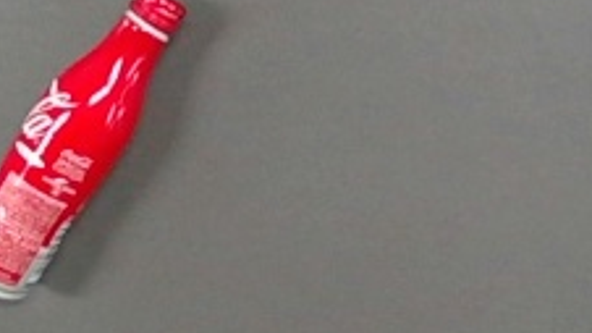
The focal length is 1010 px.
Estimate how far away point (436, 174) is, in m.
0.576
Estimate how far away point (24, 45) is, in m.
0.576
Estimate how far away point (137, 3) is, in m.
0.541
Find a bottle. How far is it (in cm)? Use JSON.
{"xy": [74, 132], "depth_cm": 53.2}
